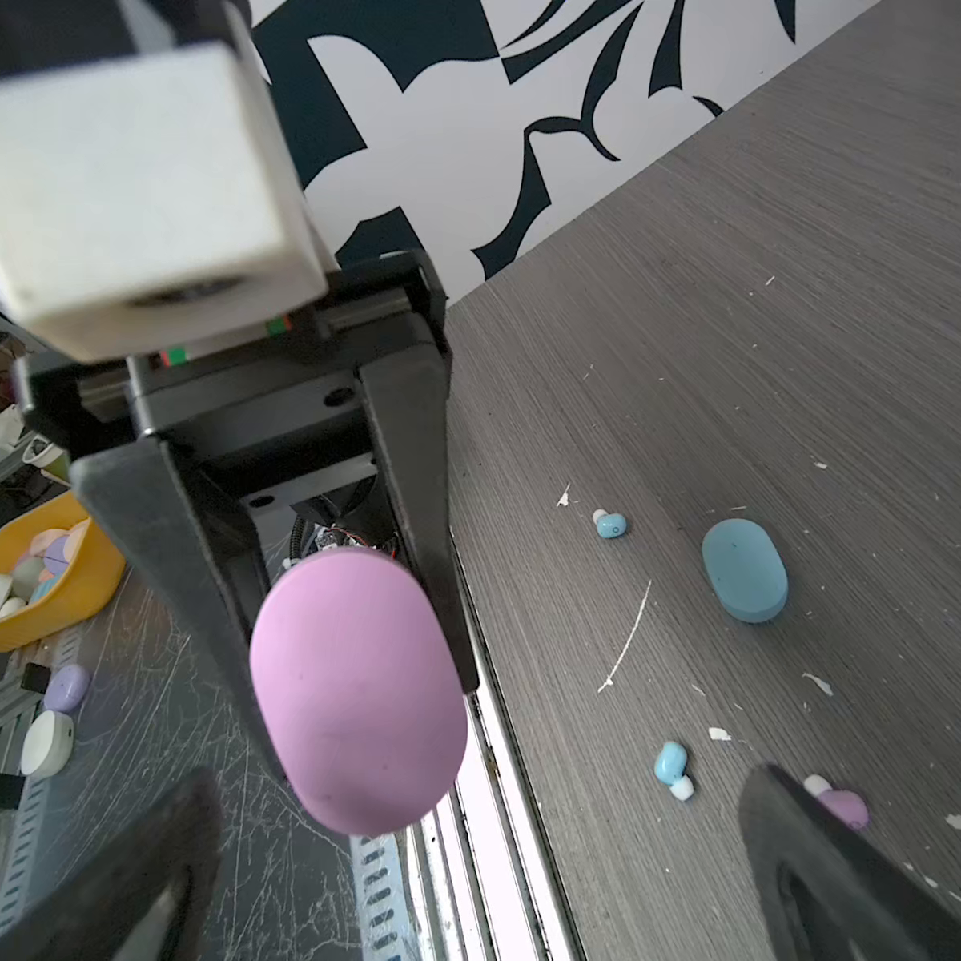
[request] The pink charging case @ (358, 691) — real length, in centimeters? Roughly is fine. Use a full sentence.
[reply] The length of the pink charging case @ (358, 691) is about 6 cm.
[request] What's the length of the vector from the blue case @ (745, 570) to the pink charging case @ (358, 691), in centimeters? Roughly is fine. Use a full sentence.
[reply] Measured point to point, the blue case @ (745, 570) and the pink charging case @ (358, 691) are 27 cm apart.
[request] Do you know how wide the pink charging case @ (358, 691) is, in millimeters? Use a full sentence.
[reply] The pink charging case @ (358, 691) has a width of 40 mm.
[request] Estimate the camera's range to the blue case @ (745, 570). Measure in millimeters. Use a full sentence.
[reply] Seen from the camera, the blue case @ (745, 570) lies at a depth of 318 mm.
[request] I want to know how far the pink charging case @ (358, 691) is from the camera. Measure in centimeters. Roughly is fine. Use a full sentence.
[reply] The camera sees the pink charging case @ (358, 691) at a depth of 11 cm.
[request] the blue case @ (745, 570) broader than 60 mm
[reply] No.
